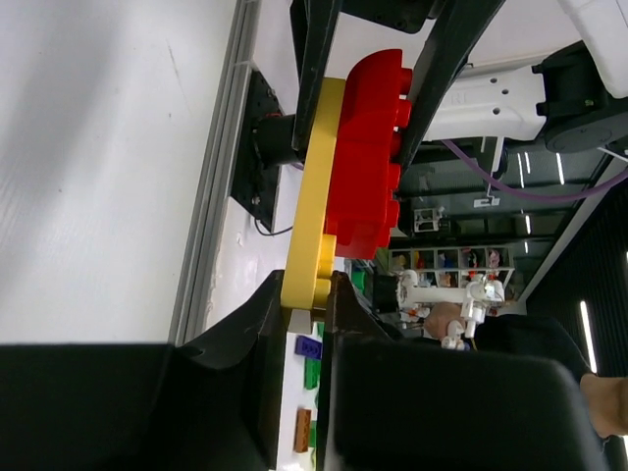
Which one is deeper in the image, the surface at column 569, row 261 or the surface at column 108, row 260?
surface at column 569, row 261
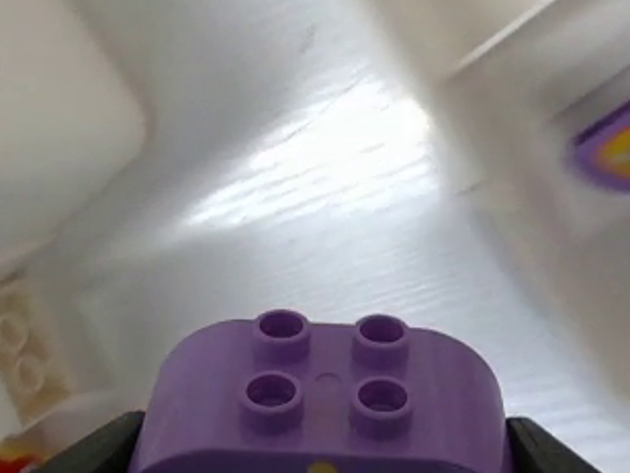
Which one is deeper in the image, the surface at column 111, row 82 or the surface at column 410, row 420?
surface at column 111, row 82
